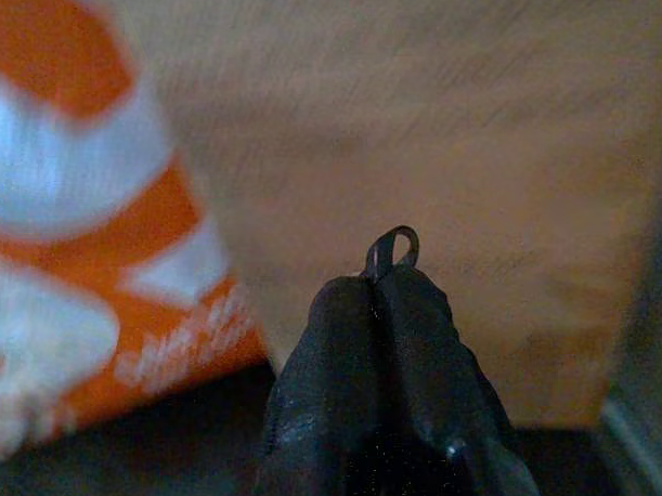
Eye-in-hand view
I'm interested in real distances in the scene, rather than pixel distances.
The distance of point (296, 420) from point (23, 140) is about 190 mm.
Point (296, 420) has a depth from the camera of 58 mm.
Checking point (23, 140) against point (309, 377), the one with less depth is point (309, 377).
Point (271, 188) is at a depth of 165 mm.
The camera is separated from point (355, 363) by 64 mm.
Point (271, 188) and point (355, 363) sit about 112 mm from each other.
